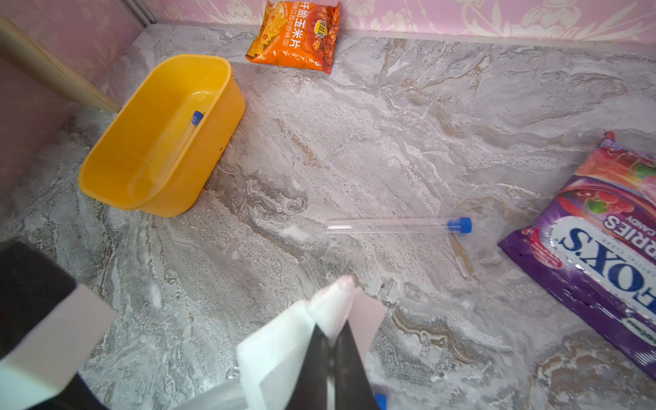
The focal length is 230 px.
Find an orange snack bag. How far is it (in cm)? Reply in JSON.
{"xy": [295, 41], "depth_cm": 37.8}
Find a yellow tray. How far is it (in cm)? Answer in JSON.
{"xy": [144, 169], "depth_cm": 38.2}
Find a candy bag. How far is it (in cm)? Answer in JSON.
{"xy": [586, 249], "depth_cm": 19.6}
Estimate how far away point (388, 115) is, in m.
0.328
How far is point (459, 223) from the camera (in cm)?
24.2
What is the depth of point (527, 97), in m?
0.295
